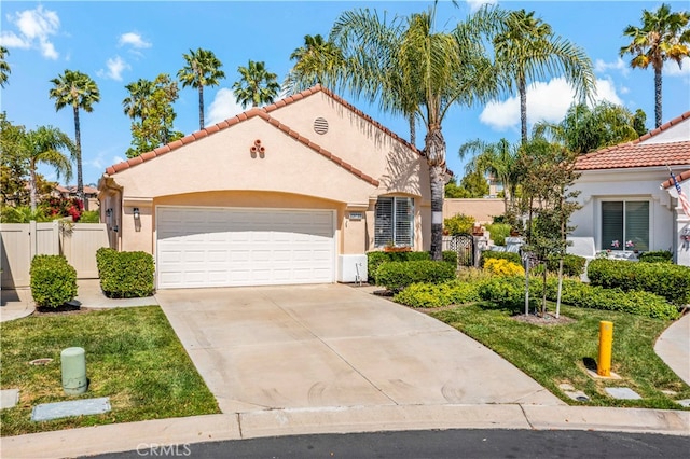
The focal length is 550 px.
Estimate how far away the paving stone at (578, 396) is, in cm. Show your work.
Endpoints: (565, 395), (588, 396)
Real size ≈ 29.7 cm
Size in pixels = sqrt((588 - 565)^2 + (396 - 395)^2) = 23 px
Distance = focal length * real size / size in pixels = 550 * 29.7 / 23 = 710.2 cm
